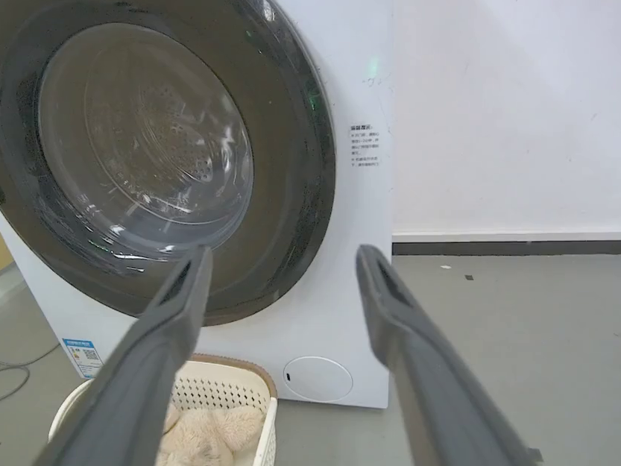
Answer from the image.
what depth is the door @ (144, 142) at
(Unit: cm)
48.3 centimetres
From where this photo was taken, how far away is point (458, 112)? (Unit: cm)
84.9 centimetres
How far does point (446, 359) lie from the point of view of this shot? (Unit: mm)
76 millimetres
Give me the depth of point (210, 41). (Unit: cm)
34.5 centimetres
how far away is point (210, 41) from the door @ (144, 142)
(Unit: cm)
20.0 centimetres
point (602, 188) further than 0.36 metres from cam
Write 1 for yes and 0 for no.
1
